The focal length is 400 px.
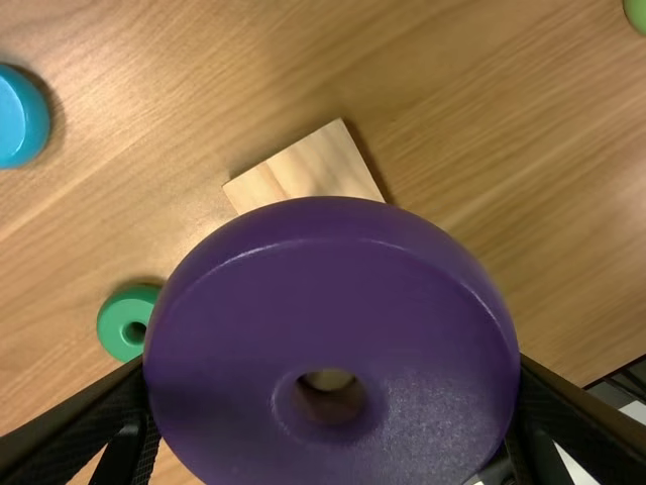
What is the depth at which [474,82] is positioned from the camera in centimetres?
25.0

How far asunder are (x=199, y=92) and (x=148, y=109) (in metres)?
0.033

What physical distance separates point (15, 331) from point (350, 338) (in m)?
0.309

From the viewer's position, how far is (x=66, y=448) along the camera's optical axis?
6.0cm

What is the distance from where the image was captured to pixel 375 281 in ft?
0.230

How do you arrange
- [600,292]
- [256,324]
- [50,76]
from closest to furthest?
[256,324], [50,76], [600,292]

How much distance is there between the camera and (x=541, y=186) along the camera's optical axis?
271 mm

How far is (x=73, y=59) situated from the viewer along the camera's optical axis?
0.763ft

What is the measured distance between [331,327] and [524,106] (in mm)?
245

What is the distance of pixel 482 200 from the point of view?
0.272 m

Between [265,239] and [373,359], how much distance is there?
3.1 centimetres

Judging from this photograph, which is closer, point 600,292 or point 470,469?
point 470,469

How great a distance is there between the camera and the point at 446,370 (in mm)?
76

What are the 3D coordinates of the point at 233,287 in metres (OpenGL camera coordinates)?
(-0.017, -0.008, -0.071)

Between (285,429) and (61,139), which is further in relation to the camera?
(61,139)

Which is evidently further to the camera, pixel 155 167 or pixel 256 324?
pixel 155 167

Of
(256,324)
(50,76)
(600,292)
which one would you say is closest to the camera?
(256,324)

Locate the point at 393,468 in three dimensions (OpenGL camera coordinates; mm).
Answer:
(14, -49, -84)

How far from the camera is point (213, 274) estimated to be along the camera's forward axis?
0.232ft

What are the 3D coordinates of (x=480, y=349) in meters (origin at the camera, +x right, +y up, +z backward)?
(0.029, -0.021, -0.075)

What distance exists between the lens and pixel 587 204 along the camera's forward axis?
0.277m

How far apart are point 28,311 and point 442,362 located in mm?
308

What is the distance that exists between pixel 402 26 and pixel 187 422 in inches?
9.51
